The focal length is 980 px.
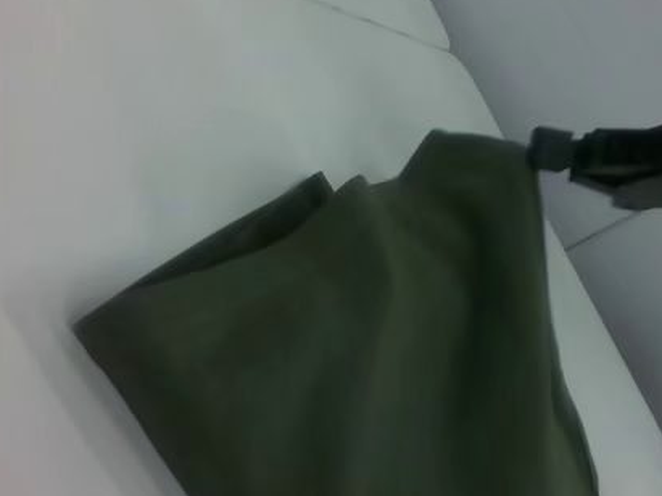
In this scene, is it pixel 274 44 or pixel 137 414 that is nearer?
pixel 137 414

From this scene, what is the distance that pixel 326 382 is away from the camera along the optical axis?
0.371 m

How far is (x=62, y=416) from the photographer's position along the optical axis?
0.998 ft

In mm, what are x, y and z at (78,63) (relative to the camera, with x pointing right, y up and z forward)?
(-103, 75, 406)

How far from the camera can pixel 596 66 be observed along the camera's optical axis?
0.839 m

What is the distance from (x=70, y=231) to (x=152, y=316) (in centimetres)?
5.0

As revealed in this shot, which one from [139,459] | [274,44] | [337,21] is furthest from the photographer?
[337,21]

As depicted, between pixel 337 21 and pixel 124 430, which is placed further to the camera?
pixel 337 21

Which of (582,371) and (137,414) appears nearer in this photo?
(137,414)

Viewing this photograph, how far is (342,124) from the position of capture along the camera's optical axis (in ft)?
1.938

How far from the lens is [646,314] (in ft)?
2.724

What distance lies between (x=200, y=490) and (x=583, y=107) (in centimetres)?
61.4

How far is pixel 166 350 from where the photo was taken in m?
0.325

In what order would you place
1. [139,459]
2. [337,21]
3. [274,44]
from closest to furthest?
[139,459] → [274,44] → [337,21]

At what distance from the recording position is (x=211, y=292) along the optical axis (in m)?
0.354

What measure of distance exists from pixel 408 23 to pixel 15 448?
580 mm

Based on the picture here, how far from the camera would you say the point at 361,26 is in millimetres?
702

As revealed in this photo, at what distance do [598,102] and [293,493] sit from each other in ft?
1.951

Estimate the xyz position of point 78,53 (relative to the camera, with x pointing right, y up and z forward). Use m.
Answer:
(-0.104, 0.080, 0.411)

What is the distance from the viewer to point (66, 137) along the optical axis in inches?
14.80

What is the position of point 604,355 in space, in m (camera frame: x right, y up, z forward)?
(0.217, -0.085, 0.778)

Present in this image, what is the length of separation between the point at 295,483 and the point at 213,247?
0.368ft
